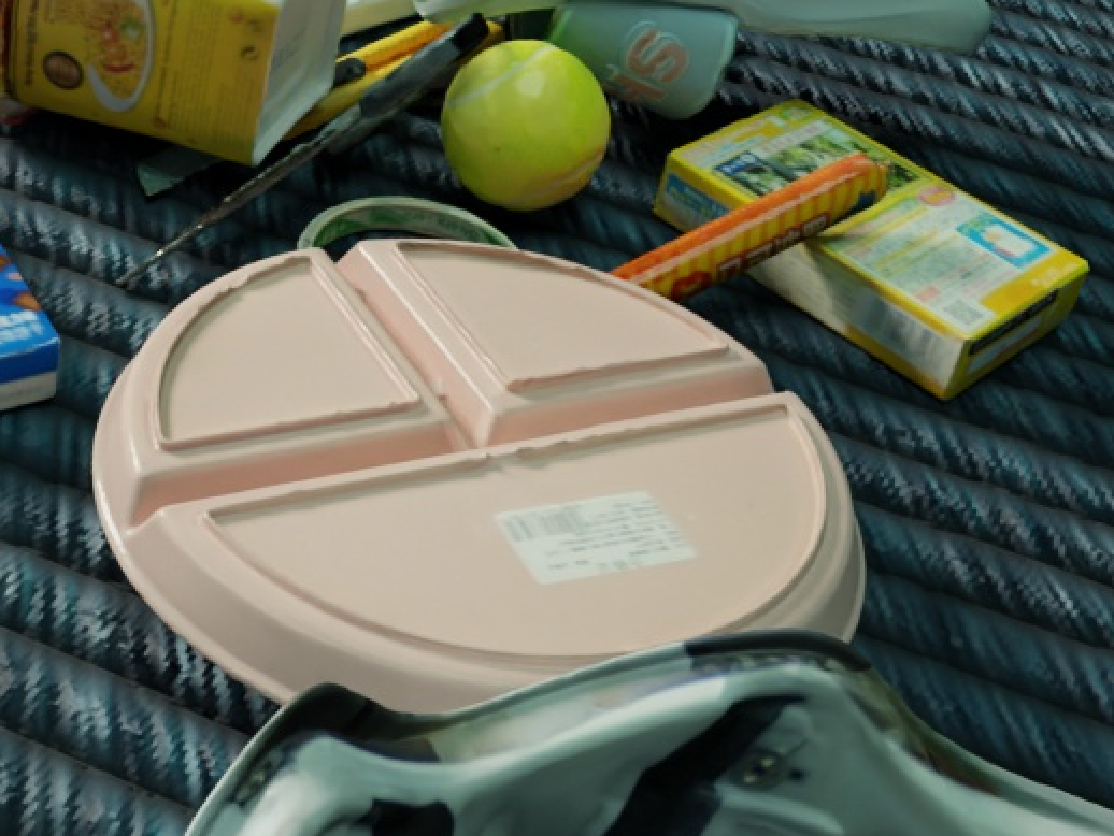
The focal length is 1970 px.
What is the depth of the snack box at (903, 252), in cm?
75.8
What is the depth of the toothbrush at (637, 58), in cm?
86.0
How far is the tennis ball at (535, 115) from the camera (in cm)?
75.9
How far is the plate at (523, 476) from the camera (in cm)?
58.3
